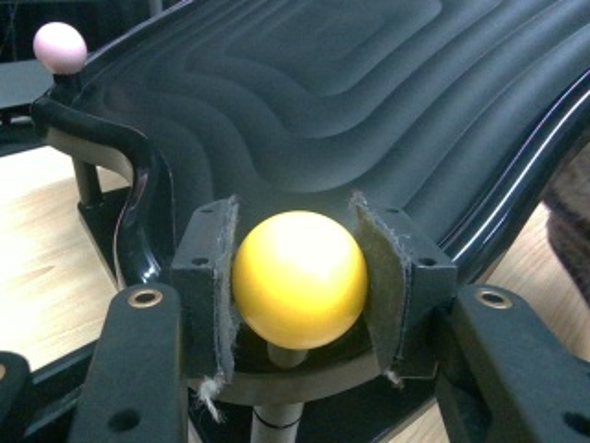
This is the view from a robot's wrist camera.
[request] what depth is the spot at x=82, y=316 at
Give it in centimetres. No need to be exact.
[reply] 23cm
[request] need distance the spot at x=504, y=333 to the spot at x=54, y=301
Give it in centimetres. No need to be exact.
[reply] 26cm
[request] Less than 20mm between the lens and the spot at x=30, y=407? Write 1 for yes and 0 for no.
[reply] 0
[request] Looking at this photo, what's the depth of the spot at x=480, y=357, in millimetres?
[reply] 63mm
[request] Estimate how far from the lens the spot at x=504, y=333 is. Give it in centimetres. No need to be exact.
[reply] 7cm
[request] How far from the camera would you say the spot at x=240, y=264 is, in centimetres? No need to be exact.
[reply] 9cm
